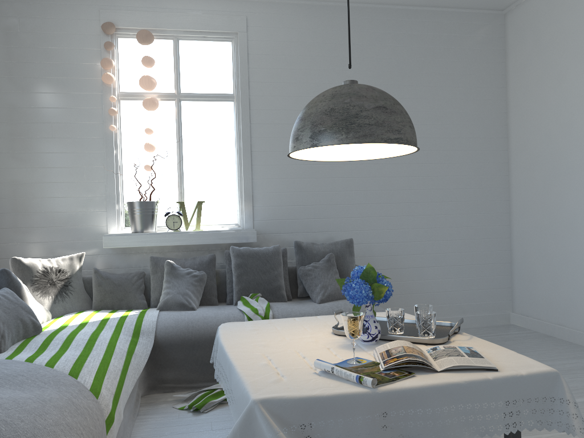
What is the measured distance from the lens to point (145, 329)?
13.0ft

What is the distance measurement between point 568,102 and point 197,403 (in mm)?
4435

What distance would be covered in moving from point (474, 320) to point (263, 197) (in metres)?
2.84

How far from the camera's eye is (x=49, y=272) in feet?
14.6

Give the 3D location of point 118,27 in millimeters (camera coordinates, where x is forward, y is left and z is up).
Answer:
(5142, 1760, 2039)

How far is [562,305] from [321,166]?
9.41 feet

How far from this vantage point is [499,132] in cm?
596

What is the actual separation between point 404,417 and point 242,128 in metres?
4.15

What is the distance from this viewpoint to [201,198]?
5374 millimetres

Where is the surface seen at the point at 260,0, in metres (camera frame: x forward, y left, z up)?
(5.39, 0.33, 2.43)

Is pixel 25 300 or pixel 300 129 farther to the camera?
pixel 25 300

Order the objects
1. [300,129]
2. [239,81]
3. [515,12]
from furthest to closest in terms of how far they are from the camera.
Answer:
[515,12]
[239,81]
[300,129]

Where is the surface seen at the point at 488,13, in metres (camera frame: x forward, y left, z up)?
(5.91, -2.30, 2.51)

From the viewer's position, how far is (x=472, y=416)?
1733mm

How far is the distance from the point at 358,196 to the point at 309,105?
3.50m

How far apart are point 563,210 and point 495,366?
390 cm

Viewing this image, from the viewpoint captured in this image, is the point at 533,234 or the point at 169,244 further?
the point at 533,234

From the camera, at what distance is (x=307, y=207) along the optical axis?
552cm

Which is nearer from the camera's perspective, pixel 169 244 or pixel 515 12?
pixel 169 244

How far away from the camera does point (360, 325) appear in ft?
6.38

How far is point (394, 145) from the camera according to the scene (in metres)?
2.50

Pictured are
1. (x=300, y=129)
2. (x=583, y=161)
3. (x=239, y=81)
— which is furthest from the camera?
(x=239, y=81)

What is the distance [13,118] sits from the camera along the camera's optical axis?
16.3ft
